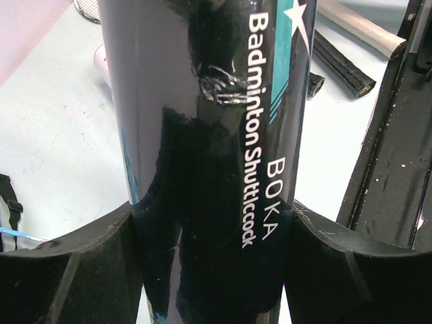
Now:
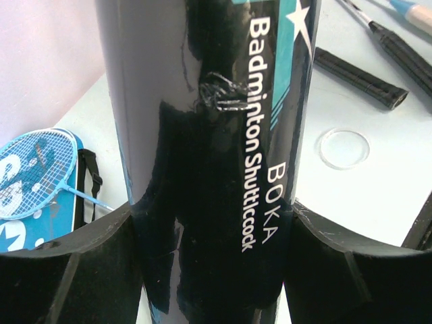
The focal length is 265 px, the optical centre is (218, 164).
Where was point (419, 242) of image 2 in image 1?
[349, 219]
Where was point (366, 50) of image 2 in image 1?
hidden
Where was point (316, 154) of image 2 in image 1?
hidden
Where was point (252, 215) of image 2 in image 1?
moved
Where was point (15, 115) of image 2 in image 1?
out of view
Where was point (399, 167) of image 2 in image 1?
[325, 151]
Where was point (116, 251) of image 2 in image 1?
on the gripper
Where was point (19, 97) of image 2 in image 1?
out of view
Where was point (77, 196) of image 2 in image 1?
out of view
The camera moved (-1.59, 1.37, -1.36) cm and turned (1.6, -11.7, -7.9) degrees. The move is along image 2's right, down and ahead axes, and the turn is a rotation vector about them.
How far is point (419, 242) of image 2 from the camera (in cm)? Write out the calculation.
In image 1: (349, 219)
Lens distortion: small
With the camera's turn undone = (349, 219) rotated by (-1.6, 11.7, 7.9) degrees = (415, 259)
Parallax in y = 259 - 242 = 17 px
Pixels from centre = 259 - 164 = 95 px
Depth = (focal length × move down - pixels from centre × move ahead) / parallax = (265 × 1.37 - 95 × (-1.36)) / 17 = (363.05 - (-129.2)) / 17 = 492.25 / 17 = 29.0 cm
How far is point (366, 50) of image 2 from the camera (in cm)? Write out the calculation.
In image 1: hidden, so can't triangulate
Estimated depth ≈ 43.1 cm
